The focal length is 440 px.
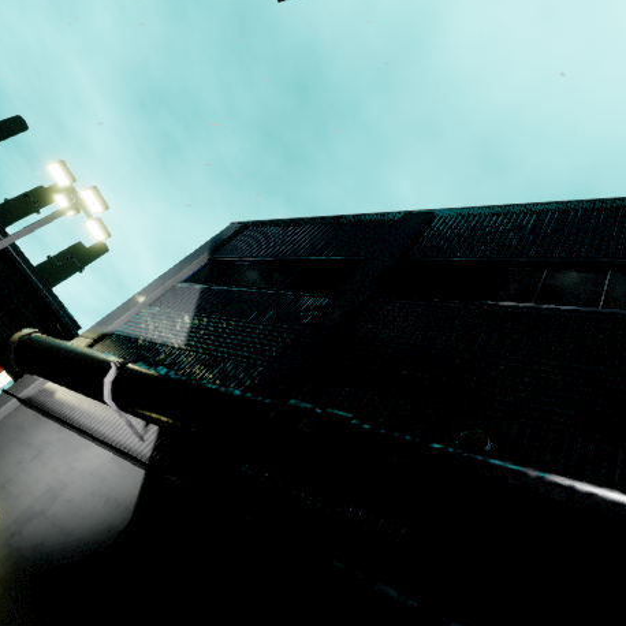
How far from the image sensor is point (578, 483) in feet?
12.9

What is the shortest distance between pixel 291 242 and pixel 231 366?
6.34 metres

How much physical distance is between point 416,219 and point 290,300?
4482 mm

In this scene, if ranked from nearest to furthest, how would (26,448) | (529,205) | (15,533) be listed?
(15,533), (26,448), (529,205)

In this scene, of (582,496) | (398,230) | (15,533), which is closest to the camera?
(582,496)

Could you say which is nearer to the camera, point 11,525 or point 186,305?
point 11,525

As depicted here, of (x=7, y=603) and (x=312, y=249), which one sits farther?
(x=312, y=249)

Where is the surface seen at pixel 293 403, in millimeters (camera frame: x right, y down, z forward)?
(-271, 1245, 5952)

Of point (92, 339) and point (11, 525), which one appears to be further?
point (92, 339)

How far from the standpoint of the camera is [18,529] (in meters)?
8.03

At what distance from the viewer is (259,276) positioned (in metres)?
14.1

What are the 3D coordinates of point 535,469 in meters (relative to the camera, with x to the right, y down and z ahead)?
(2.19, 1.54, 4.19)

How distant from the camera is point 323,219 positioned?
15.5 meters

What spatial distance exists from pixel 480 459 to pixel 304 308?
23.9ft

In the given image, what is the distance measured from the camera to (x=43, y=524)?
794 cm

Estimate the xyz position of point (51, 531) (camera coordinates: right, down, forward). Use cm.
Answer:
(-466, 388, 773)

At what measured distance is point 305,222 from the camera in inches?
633

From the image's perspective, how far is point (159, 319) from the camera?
1358 centimetres

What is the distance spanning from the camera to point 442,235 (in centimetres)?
1201

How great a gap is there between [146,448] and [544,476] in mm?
7327

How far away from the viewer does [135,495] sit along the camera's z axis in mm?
7763

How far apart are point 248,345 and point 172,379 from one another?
3253 mm

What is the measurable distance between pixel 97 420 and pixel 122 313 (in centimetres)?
501
